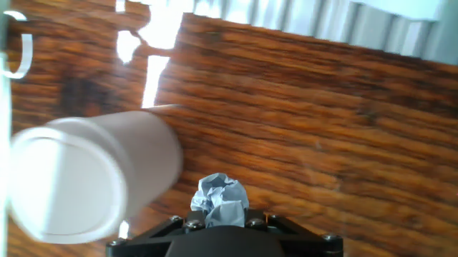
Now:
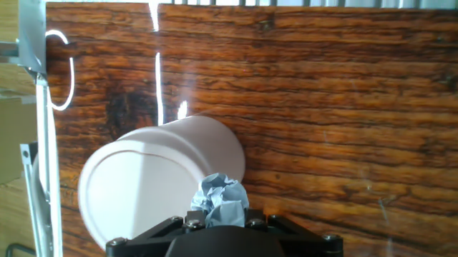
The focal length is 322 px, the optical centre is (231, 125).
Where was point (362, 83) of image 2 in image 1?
[293, 106]
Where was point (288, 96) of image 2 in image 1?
[226, 106]
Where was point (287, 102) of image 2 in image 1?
[225, 112]
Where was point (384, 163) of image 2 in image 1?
[303, 181]
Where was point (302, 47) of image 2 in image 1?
[244, 62]
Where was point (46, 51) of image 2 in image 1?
[8, 26]
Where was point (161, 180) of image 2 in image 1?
[78, 173]
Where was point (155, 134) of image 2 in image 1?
[80, 129]
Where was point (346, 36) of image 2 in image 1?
[282, 60]
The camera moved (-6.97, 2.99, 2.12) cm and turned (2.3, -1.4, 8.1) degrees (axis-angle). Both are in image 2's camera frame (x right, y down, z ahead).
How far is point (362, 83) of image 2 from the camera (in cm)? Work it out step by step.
Match in image 1: (293, 106)
Lens distortion: small
Corrected for the turn = (293, 106) rotated by (-2.3, 1.4, -8.1) degrees = (299, 110)
Shift in x = 299 − 362 = -63 px
Pixels from centre = 299 − 231 = 68 px
Depth = (focal length × move right − pixels from centre × move ahead) / shift = (322 × (-6.97) − 68 × 2.12) / (-63) = (-2244.34 − 144.16) / (-63) = -2388.5 / (-63) = 37.9 cm
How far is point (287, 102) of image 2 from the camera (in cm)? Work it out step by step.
Match in image 1: (225, 112)
Lens distortion: small
Corrected for the turn = (225, 112) rotated by (-2.3, 1.4, -8.1) degrees = (232, 125)
Shift in x = 232 − 287 = -55 px
Pixels from centre = 232 − 231 = 1 px
Depth = (focal length × move right − pixels from centre × move ahead) / shift = (322 × (-6.97) − 1 × 2.12) / (-55) = (-2244.34 − 2.12) / (-55) = -2246.46 / (-55) = 40.8 cm
